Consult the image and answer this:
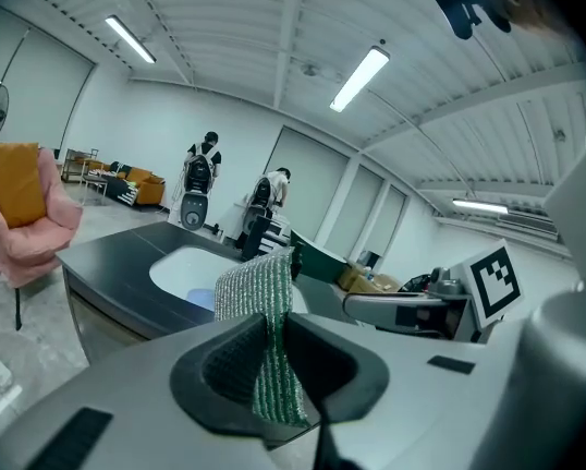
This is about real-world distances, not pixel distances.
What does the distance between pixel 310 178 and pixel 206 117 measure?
244.7cm

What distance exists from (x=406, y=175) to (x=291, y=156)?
2.622 metres

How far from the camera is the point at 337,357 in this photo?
6.7 centimetres

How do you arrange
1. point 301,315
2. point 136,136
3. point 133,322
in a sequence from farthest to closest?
point 136,136, point 133,322, point 301,315

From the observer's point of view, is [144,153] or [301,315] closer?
[301,315]

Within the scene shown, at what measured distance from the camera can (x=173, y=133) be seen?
96.43 inches

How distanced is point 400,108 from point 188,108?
12.021 ft

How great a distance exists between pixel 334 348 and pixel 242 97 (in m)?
3.652

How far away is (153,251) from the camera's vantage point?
1.214 ft

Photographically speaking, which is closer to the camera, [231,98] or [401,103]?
[401,103]

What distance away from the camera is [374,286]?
2518mm

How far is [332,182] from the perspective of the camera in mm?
3373

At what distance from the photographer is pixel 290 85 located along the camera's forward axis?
2086 millimetres

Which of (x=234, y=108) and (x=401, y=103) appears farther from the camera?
(x=234, y=108)

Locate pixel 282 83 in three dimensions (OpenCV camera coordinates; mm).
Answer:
(-86, -2214, 1896)

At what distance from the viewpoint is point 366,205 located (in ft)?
11.788

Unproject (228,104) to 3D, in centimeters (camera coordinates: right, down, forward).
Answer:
(-120.2, -259.4, 256.1)

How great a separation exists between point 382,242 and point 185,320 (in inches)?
170.67

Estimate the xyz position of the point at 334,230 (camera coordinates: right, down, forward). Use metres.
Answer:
(0.916, -0.095, 3.574)

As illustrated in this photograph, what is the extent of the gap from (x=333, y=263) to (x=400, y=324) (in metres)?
2.917

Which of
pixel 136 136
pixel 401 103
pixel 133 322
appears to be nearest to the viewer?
pixel 133 322

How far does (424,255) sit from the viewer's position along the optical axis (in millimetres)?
3937

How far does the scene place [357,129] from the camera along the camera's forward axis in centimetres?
265.0
